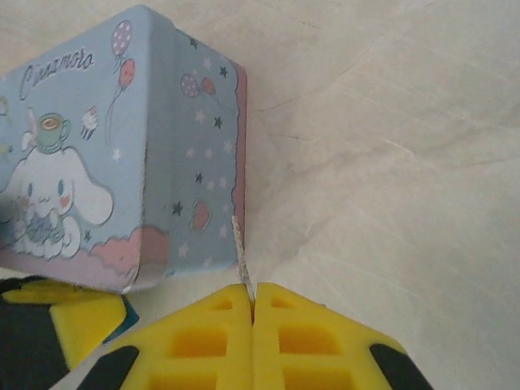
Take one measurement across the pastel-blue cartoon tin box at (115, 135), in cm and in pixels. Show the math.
Actual span ≈ 12.5 cm
Opposite edges: (112, 289), (118, 15)
Apparent span = √((118 - 112)² + (289 - 15)²) = 274 px
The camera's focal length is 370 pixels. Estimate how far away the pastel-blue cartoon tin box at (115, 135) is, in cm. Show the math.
Depth = focal length · actual span / apparent span = 370 · 12.5 / 274 = 16.9 cm
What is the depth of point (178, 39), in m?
0.175
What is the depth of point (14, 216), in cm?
21.4
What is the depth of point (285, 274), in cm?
19.2
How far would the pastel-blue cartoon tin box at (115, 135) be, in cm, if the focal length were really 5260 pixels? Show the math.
Depth = focal length · actual span / apparent span = 5260 · 12.5 / 274 = 240.0 cm
